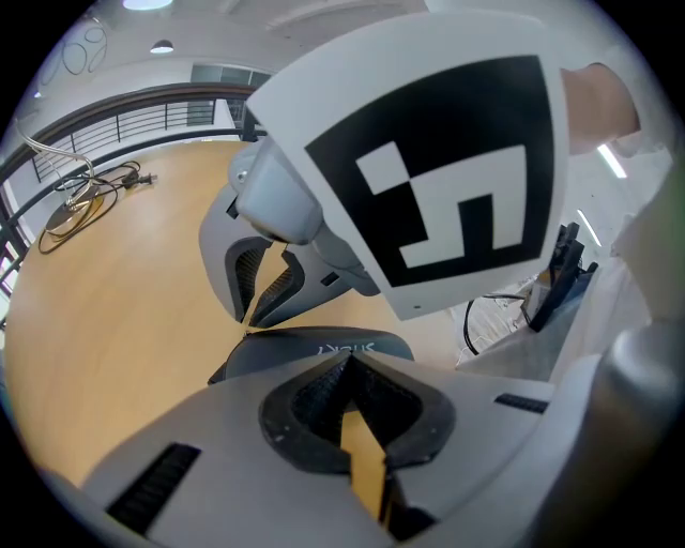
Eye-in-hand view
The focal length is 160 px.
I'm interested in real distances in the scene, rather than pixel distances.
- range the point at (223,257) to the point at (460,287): 148 millimetres
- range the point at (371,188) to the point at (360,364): 80 millimetres
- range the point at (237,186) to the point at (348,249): 65 millimetres
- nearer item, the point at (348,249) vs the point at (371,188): The point at (371,188)
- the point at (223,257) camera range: 101 millimetres
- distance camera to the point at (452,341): 249 millimetres
